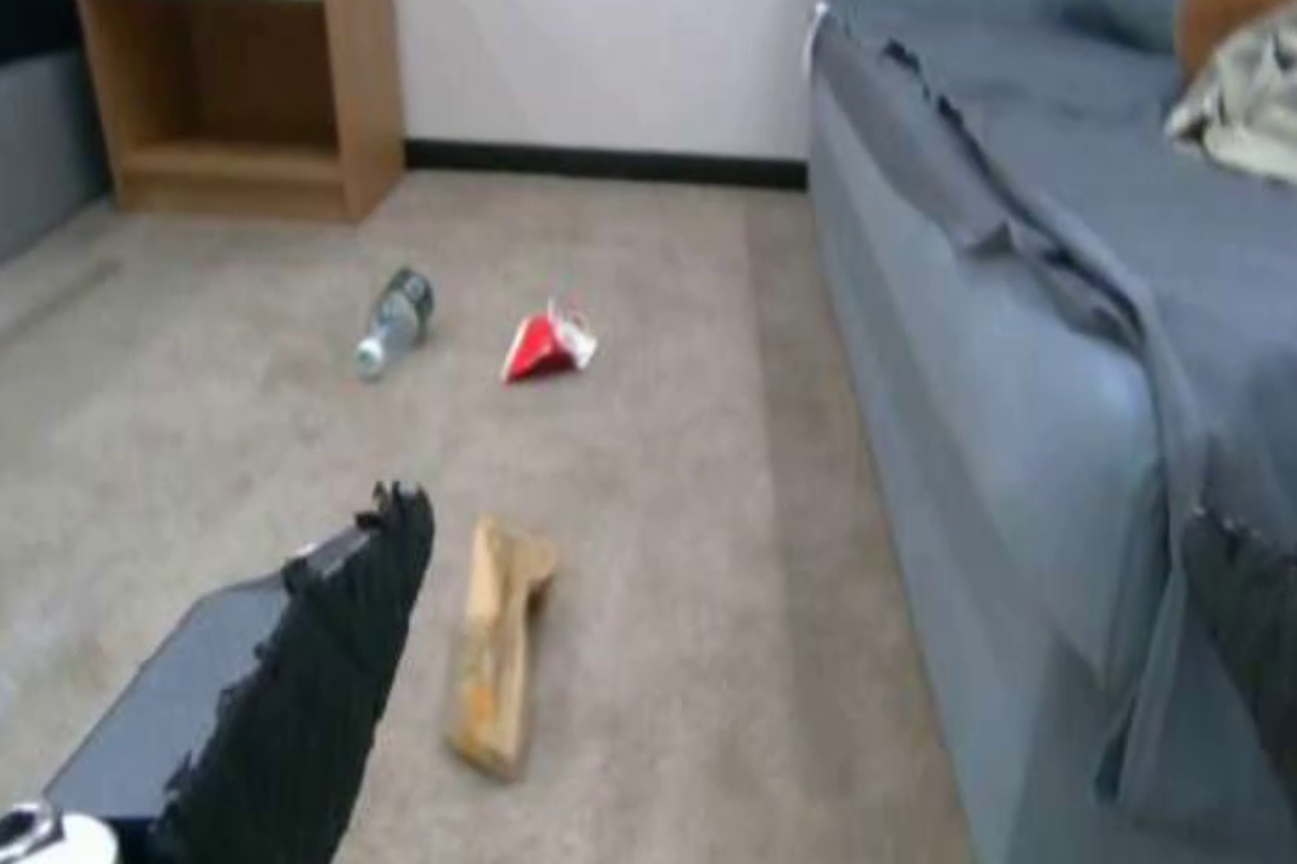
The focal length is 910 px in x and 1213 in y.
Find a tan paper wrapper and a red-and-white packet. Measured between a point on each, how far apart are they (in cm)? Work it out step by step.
Tan paper wrapper: at (497, 667), depth ≈ 65.2 cm
Red-and-white packet: at (547, 344), depth ≈ 115.6 cm
Difference across the image ≈ 26.0 cm
Depth difference = 115.6 − 65.2 = 50.4 cm
Distance = √(difference across the image² + depth difference²) = √(26.0² + 50.4²) = 56.7 cm
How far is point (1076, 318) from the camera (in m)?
0.466
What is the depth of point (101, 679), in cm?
70.3
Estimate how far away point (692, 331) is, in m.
1.284
